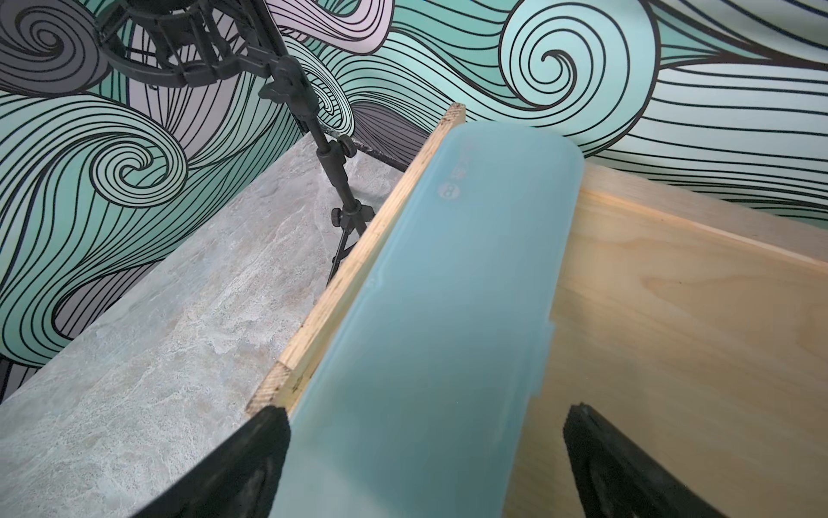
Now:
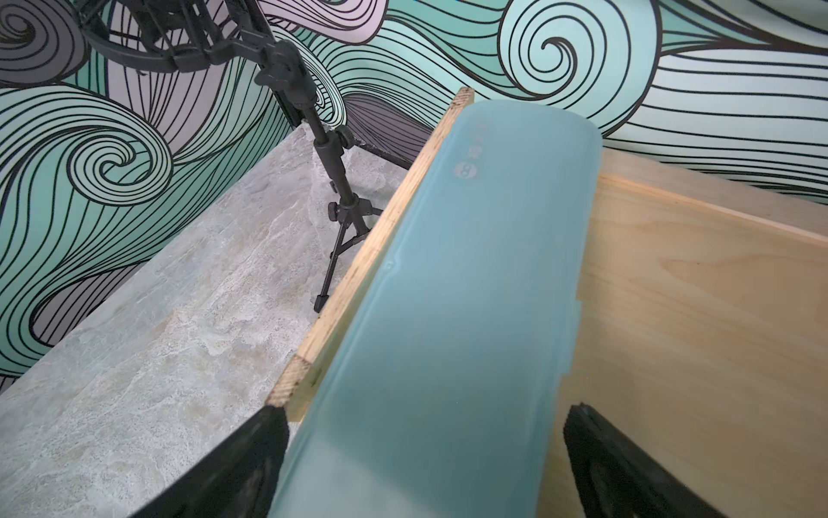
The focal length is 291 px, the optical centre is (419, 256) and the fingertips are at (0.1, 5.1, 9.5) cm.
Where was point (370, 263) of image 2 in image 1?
[353, 276]
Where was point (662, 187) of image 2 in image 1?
[647, 204]
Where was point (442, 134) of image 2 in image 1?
[430, 150]
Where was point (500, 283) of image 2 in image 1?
[481, 298]
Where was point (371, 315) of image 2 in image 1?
[355, 326]
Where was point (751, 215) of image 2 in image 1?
[738, 234]
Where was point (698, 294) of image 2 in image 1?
[677, 313]
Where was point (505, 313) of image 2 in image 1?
[485, 328]
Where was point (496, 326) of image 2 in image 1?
[475, 340]
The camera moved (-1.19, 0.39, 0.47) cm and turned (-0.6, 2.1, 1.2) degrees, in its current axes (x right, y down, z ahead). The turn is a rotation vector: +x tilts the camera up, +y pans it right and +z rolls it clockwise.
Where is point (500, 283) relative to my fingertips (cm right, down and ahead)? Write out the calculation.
Same point in image 1: (481, 298)
Lens distortion: small
Without the rotation = (481, 298) rotated by (0.6, -2.1, -1.2) degrees = (471, 293)
Disparity in x = 471 - 500 = -29 px
Pixels from centre = 471 - 419 = 52 px
Depth = (focal length * move right - pixels from centre * move ahead) / disparity = (291 * (-1.19) - 52 * 0.47) / (-29) = (-346.29 - 24.44) / (-29) = -370.73 / (-29) = 12.8 cm
Right of the camera = (x - centre x) * depth / focal length = (500 - 419) * 12.8 / 291 = 3.6 cm
Down from the camera = (y - centre y) * depth / focal length = (283 - 256) * 12.8 / 291 = 1.2 cm
From the fingertips = (right, down, depth) - fingertips = (3.6, 1.2, 12.8) - (0.1, 5.1, 9.5) = (3.5, -3.9, 3.3) cm
Between the fingers? no
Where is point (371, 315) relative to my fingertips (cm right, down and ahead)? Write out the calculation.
Same point in image 1: (355, 326)
Lens distortion: small
Without the rotation = (355, 326) rotated by (0.6, -2.1, -1.2) degrees = (345, 325)
Disparity in x = 345 - 371 = -26 px
Pixels from centre = 345 - 419 = -74 px
Depth = (focal length * move right - pixels from centre * move ahead) / disparity = (291 * (-1.19) - (-74) * 0.47) / (-26) = (-346.29 - (-34.78)) / (-26) = -311.51 / (-26) = 12.0 cm
Right of the camera = (x - centre x) * depth / focal length = (371 - 419) * 12.0 / 291 = -2.0 cm
Down from the camera = (y - centre y) * depth / focal length = (315 - 256) * 12.0 / 291 = 2.4 cm
From the fingertips = (right, down, depth) - fingertips = (-2.0, 2.4, 12.0) - (0.1, 5.1, 9.5) = (-2.1, -2.7, 2.5) cm
Between the fingers? no
